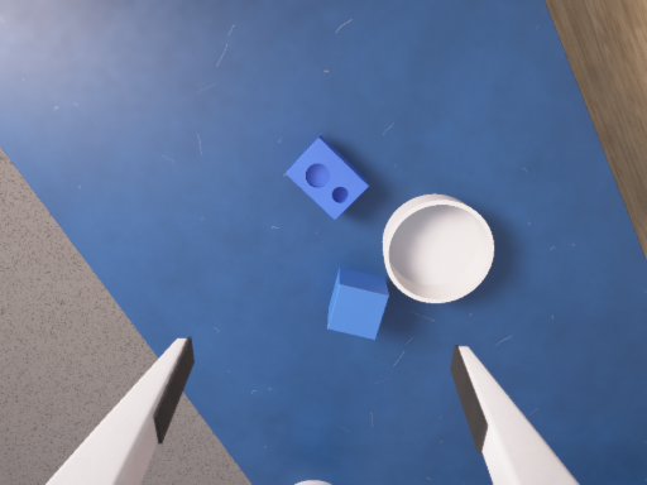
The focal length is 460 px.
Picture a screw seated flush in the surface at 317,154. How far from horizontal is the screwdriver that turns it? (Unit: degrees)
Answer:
90°
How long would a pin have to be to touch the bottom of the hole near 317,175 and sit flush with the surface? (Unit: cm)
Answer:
0.8cm
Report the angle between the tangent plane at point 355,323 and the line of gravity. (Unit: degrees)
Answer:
90°
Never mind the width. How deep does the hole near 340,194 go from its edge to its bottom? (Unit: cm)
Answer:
1.2cm
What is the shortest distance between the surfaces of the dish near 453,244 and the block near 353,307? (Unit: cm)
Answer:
1.0cm
